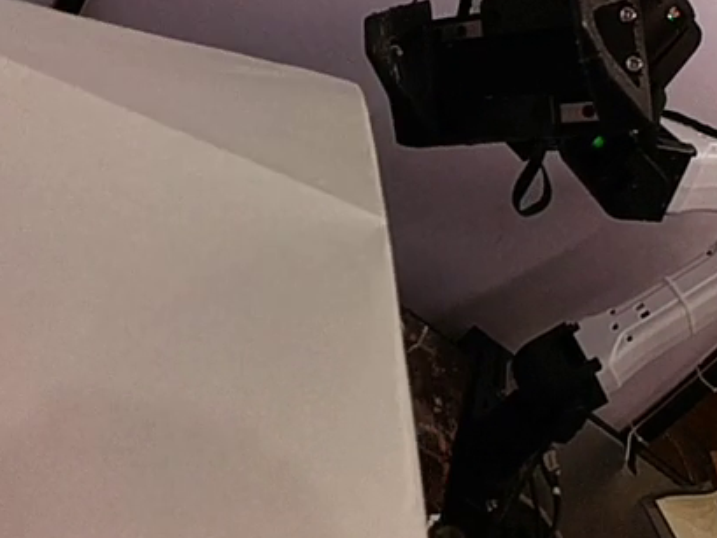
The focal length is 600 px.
If you stretched a string from the spot at pixel (453, 305) straight to the spot at pixel (693, 458), how long would it be?
2.937 metres

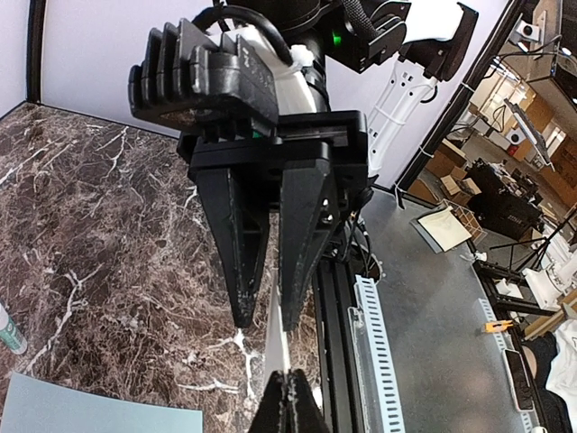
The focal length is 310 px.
If you stretched a string from the spot at pixel (107, 70) straight to the spot at pixel (39, 179), how long would it be?
0.320 metres

